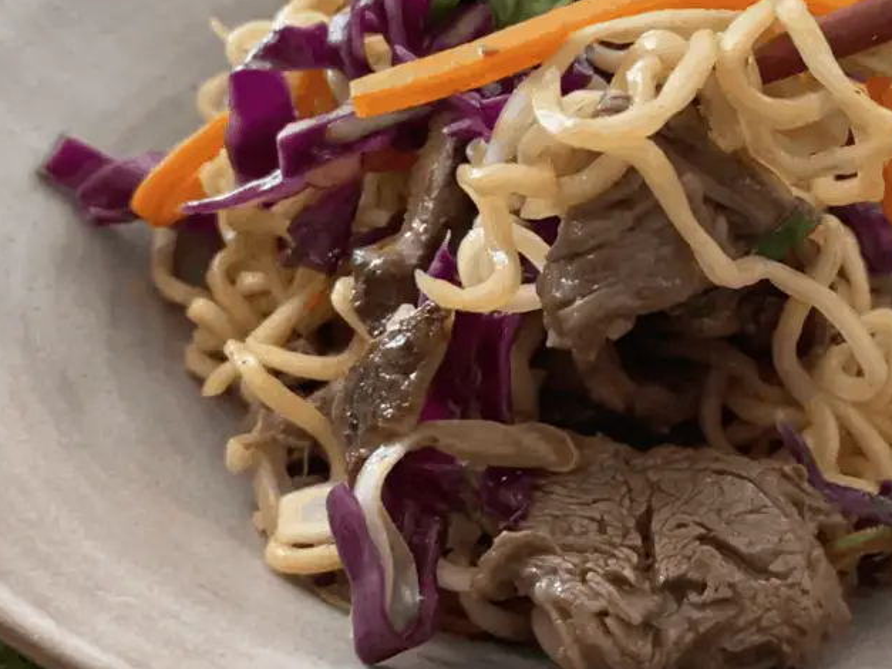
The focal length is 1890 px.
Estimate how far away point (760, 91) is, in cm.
25.6
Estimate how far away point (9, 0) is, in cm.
31.6
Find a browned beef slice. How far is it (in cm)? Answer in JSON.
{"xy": [673, 568], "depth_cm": 25.3}
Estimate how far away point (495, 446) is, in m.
0.266
